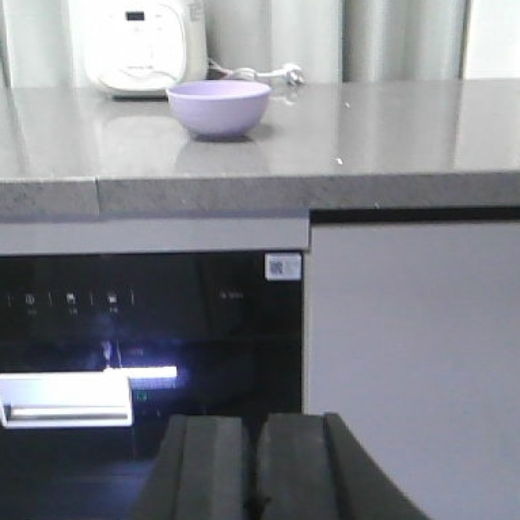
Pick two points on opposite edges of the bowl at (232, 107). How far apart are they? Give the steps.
Actual size ≈ 12.0 cm
Edges: (171, 111), (266, 106)
Size in pixels = √((266 - 171)² + (111 - 106)²) = 95 px
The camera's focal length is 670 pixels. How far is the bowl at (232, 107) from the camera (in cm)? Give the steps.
Distance from the camera = focal length · actual size / size in pixels = 670 · 12.0 / 95 = 84.6 cm
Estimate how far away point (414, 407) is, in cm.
85.2
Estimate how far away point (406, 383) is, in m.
0.84
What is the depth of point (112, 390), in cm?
84.1
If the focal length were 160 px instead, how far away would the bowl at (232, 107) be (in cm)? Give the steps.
Distance from the camera = focal length · actual size / size in pixels = 160 · 12.0 / 95 = 20.2 cm
